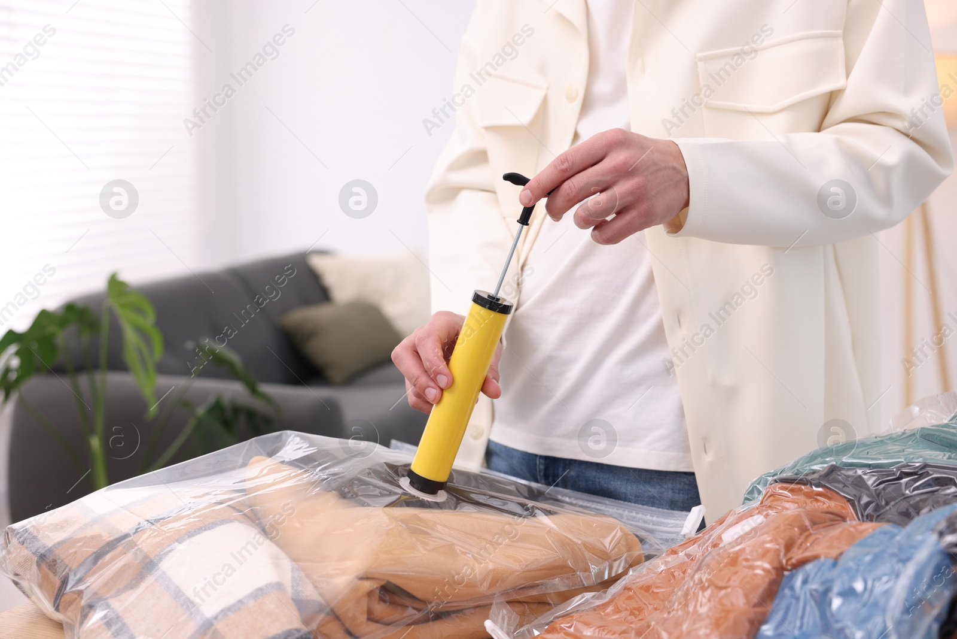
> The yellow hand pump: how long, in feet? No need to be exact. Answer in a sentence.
The object referred to as the yellow hand pump is roughly 1 ft long.
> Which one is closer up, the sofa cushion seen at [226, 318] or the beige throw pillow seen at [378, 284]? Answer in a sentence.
From the camera's viewpoint, the closer of the sofa cushion seen at [226, 318] and the beige throw pillow seen at [378, 284] is the sofa cushion.
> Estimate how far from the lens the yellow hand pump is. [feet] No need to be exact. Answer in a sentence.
The depth at the yellow hand pump is 3 ft.
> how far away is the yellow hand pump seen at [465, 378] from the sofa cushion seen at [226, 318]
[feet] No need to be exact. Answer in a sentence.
Measured in 3D, the distance from the sofa cushion seen at [226, 318] to the yellow hand pump seen at [465, 378] is 5 ft.
